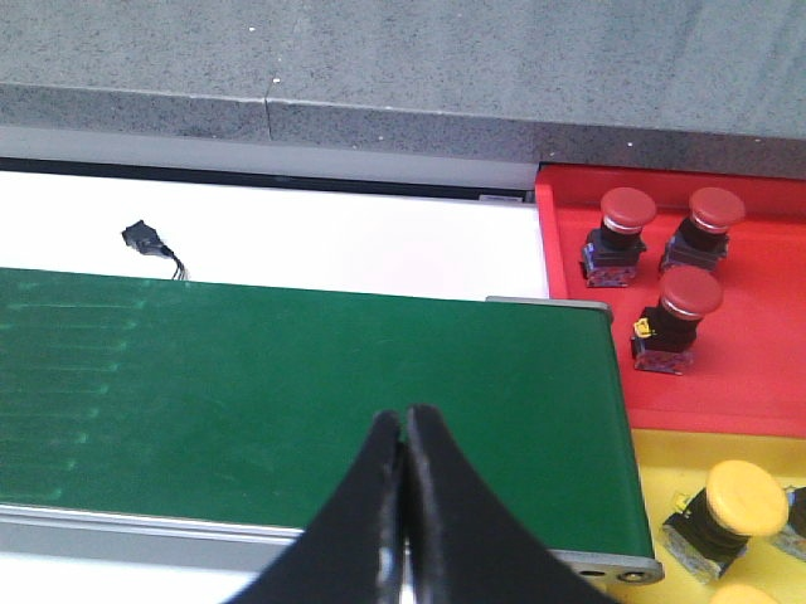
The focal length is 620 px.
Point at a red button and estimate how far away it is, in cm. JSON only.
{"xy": [689, 290], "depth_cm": 39.1}
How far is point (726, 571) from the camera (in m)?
0.35
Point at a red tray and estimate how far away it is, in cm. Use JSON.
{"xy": [743, 386], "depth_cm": 43.2}
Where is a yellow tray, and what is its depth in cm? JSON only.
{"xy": [675, 459], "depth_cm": 38.7}
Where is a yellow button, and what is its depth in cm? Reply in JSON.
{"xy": [748, 502], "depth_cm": 30.2}
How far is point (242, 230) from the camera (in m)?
0.52
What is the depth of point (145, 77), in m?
0.49
